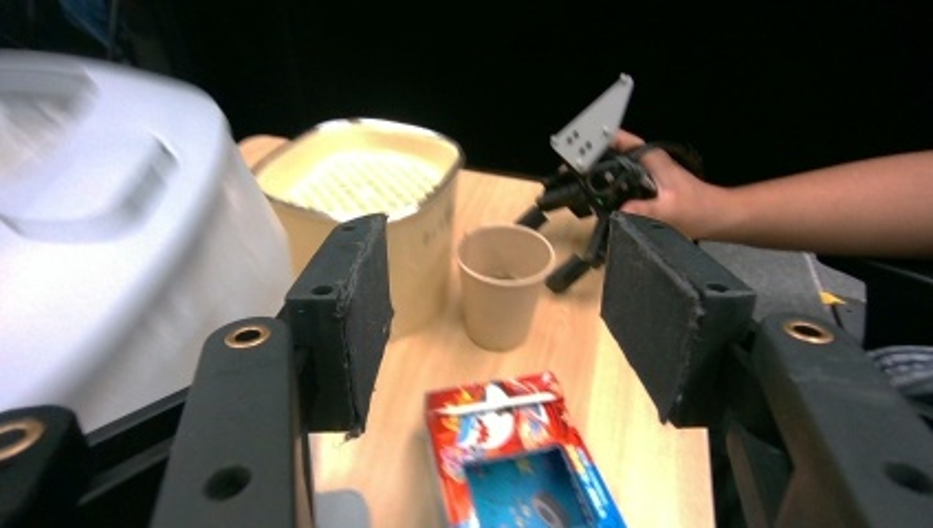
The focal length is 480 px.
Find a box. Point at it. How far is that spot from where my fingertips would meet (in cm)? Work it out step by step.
Where the fingertips would meet: pixel (509, 272), depth ≈ 11.2 cm
Box: pixel (520, 478), depth ≈ 30.8 cm
Forward = object depth - fingertip depth = 30.8 - 11.2 = 19.6 cm
Right of the fingertips ≈ 2.5 cm
Down from the fingertips ≈ 13.7 cm
Distance = sqrt(forward^2 + right^2 + down^2) = sqrt(19.6^2 + 2.5^2 + 13.7^2) = 24.0 cm
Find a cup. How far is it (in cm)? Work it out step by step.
Position in the image: (502, 249)
Opposite edges: (505, 225), (505, 348)
Span in pixels = 348 - 225 = 123 px
Physical span ≈ 9.8 cm
Distance = focal length * physical span / span in pixels = 480 * 9.8 / 123 = 38.2 cm
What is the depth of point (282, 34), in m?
1.33
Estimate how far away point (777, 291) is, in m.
1.43
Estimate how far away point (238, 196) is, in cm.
12.9
